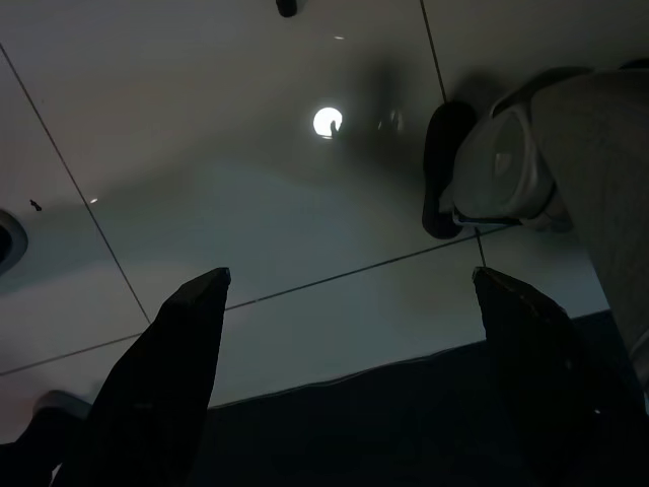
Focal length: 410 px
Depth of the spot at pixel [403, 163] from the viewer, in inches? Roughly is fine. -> Roughly 24 inches.
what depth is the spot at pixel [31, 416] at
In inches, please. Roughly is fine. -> Roughly 31 inches.
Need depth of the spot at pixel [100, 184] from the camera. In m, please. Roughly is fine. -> Roughly 0.63 meters.
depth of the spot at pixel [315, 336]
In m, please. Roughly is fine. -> Roughly 0.71 meters.
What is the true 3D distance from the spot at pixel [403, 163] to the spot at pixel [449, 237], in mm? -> Roughly 136 millimeters.
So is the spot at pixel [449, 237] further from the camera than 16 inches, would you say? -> Yes.
